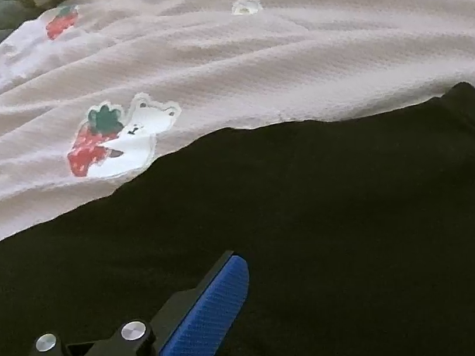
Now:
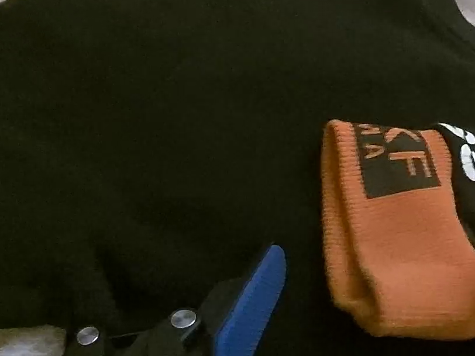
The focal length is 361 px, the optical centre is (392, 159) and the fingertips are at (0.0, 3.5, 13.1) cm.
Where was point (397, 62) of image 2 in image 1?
[436, 169]
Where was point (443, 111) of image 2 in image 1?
out of view
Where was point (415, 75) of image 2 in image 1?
[449, 177]
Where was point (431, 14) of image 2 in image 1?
[458, 115]
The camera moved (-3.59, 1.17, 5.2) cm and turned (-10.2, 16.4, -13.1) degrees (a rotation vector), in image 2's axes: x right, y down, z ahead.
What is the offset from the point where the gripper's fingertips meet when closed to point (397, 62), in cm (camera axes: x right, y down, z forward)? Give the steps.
Same point in image 1: (436, 169)
Lens distortion: small
Corrected for the turn = (436, 169) rotated by (10.2, -16.4, 13.1) degrees = (336, 102)
Shift in x = 336 - 397 = -61 px
Pixels from centre = 336 - 392 = -56 px
Depth = (focal length × move right - pixels from centre × move ahead) / shift = (361 × (-3.59) - (-56) × 5.2) / (-61) = (-1295.99 - (-291.2)) / (-61) = -1004.79 / (-61) = 16.5 cm
Right of the camera ≈ 0.3 cm
Down from the camera ≈ -4.6 cm
Offset = (right, down, depth) - fingertips = (0.3, -4.6, 16.5) - (0.0, 3.5, 13.1) = (0.3, -8.1, 3.4) cm
Between the fingers? no
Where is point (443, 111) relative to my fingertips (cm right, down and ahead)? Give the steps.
Same point in image 1: out of view, so can't triangulate
Depth ≈ 17.2 cm
Right of the camera = (x - centre x) × depth / focal length = (443 - 392) × 17.2 / 361 = 2.4 cm
Down from the camera = (y - centre y) × depth / focal length = (111 - 159) × 17.2 / 361 = -2.3 cm
Offset = (right, down, depth) - fingertips = (2.4, -2.3, 17.2) - (0.0, 3.5, 13.1) = (2.4, -5.8, 4.1) cm
Between the fingers? no
